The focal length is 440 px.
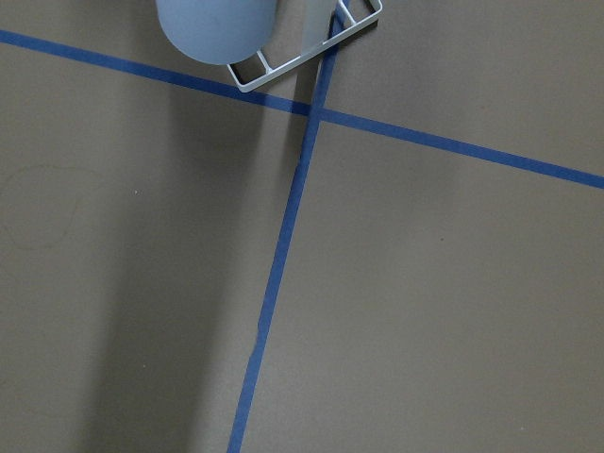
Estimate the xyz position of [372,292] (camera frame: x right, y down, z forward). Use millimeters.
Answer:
(57, 55, 357)

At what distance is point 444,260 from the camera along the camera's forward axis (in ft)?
1.18

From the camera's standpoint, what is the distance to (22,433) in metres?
0.35

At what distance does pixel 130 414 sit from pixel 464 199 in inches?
12.72

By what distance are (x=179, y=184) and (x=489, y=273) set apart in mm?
264

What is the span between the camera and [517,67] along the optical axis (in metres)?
0.36

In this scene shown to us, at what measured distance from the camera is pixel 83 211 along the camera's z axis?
1.144 ft

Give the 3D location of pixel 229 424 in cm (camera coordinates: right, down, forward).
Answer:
(-5.9, 16.1, 35.2)

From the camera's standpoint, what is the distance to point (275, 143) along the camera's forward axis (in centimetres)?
35.5

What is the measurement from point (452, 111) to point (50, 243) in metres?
0.34

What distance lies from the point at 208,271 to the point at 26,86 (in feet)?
0.68

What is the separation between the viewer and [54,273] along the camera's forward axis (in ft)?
1.14

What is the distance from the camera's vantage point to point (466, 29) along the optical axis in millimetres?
361

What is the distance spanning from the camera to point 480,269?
36.0 centimetres

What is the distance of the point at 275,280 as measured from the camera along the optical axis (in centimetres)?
35.4

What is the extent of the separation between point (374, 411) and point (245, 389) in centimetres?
10.7

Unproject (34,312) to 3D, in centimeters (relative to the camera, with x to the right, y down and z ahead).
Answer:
(-21.4, 7.0, 34.7)

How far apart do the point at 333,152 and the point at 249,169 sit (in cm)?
7.0
